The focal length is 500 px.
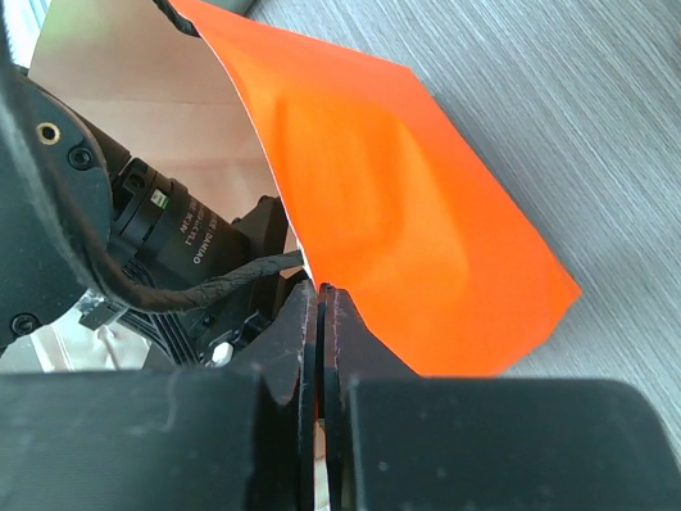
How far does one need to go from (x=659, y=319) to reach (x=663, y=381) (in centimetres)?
4.2

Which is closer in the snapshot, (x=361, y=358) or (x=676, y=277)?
(x=361, y=358)

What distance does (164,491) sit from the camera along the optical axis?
3.3cm

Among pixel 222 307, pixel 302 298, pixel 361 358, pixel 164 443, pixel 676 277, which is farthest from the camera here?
pixel 676 277

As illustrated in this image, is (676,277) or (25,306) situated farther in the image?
(676,277)

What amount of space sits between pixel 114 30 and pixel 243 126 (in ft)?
0.354

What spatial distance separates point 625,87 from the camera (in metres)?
0.361

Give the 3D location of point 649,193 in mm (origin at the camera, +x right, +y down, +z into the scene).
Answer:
(217, -44, 351)

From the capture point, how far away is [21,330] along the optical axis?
14.2cm

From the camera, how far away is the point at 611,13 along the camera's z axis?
367 millimetres

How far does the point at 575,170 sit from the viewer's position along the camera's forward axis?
37.0cm

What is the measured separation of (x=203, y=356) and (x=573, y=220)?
0.292m

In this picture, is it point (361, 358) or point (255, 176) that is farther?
point (255, 176)

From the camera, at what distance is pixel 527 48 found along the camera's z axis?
0.388 meters

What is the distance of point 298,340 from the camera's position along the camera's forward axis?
0.331 ft

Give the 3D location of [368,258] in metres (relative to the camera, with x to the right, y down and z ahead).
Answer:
(0.010, 0.001, 0.179)

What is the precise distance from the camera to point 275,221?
0.223m

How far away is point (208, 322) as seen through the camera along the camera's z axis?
0.629 ft

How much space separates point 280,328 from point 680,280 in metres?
0.337

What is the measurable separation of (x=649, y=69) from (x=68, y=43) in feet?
1.224

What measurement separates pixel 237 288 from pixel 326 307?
0.227 feet

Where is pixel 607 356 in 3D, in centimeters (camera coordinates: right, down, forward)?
(18.8, 7.1, 35.5)

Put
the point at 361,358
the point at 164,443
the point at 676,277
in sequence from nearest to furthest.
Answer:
the point at 164,443, the point at 361,358, the point at 676,277
